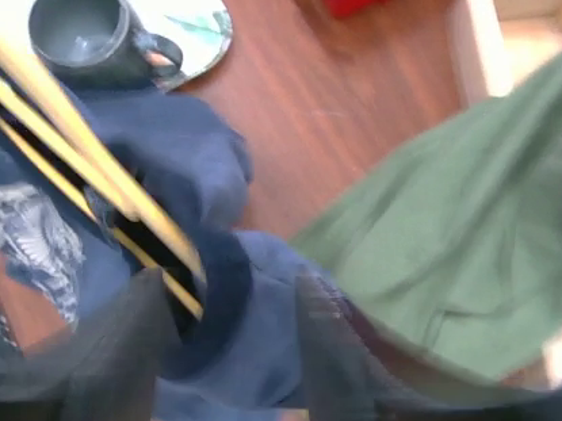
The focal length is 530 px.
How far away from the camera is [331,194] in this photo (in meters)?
0.480

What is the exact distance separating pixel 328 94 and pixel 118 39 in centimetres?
19.6

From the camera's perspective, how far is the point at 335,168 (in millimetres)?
485

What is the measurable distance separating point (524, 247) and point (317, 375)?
33.7cm

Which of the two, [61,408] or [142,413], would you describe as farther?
[142,413]

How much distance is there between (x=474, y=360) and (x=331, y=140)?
218 mm

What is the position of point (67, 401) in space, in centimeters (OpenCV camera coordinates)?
(-2.8, 2.5, 6.7)

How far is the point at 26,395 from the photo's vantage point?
0.058 m

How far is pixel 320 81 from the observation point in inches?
19.71

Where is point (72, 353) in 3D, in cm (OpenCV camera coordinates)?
(-3.4, 2.3, 8.3)

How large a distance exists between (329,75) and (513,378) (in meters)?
0.305

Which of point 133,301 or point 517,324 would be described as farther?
point 517,324

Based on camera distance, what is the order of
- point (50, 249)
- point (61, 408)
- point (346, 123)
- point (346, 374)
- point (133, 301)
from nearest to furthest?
point (61, 408) → point (346, 374) → point (133, 301) → point (50, 249) → point (346, 123)

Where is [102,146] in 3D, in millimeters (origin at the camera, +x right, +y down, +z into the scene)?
(-63, -22, 182)

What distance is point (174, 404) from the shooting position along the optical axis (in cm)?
40.3

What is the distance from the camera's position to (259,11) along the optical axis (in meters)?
0.512

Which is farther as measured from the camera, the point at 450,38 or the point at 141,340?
the point at 450,38

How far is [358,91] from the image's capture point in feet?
1.643

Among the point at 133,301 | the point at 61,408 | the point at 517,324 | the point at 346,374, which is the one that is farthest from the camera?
the point at 517,324

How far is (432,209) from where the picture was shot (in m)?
0.432

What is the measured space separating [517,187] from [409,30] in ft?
0.641

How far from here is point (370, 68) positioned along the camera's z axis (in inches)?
19.92

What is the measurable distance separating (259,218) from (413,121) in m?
0.167
